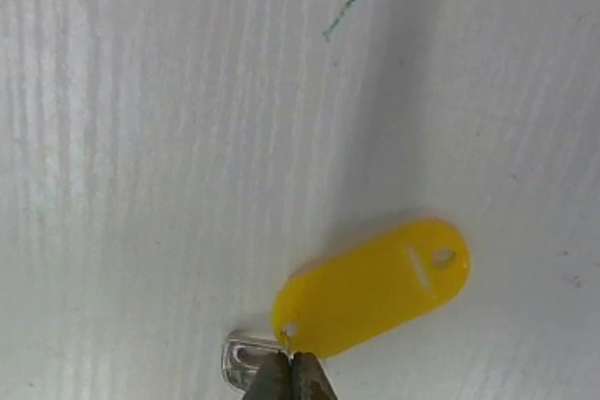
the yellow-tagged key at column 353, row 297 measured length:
2.0 inches
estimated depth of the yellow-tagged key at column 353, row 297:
6.0 inches
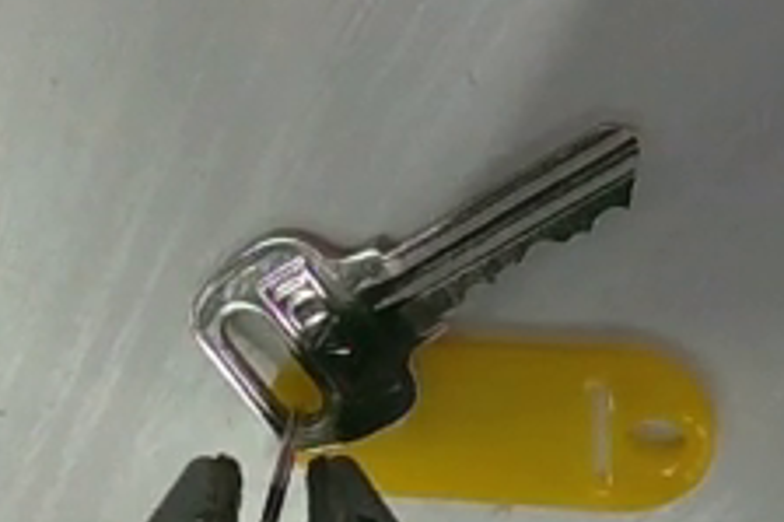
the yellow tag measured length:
1.3 inches
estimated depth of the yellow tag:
5.8 inches
